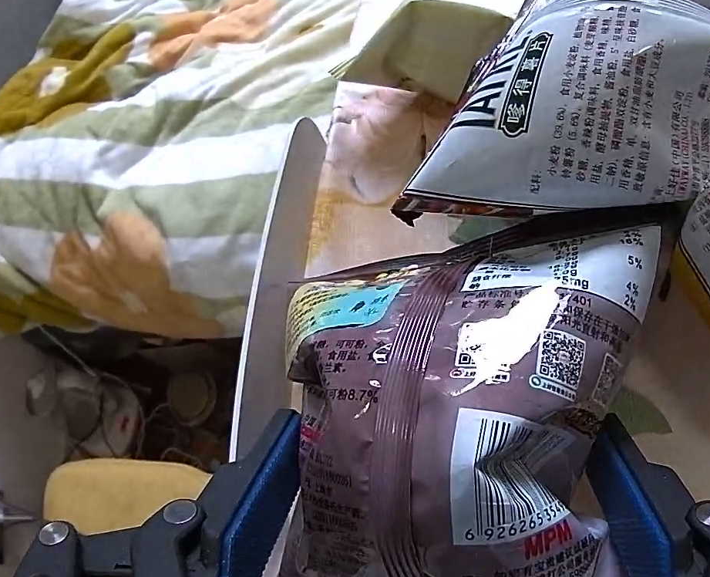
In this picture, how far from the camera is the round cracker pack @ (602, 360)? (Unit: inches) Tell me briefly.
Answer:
I'd need a view that shows the round cracker pack, and this one doesn't.
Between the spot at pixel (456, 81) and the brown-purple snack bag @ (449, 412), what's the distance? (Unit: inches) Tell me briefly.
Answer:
The distance is about 6.0 inches.
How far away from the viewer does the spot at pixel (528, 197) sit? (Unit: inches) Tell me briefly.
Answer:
The spot at pixel (528, 197) sits about 4.2 inches away.
